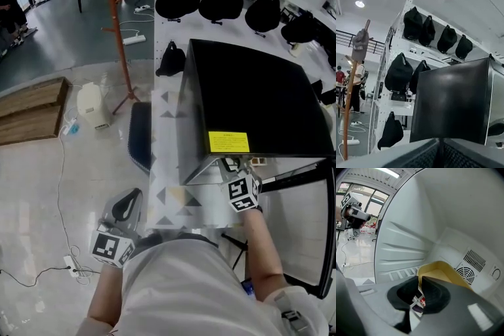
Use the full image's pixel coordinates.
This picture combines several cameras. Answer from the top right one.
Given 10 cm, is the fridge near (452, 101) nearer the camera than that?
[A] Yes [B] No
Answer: B
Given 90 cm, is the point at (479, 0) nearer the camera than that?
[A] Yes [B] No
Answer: B
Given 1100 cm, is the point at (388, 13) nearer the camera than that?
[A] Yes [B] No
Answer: A
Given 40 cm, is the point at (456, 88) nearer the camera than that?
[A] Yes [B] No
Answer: A
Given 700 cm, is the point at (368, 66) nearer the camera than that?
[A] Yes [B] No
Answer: A
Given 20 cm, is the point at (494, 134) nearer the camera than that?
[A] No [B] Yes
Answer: A
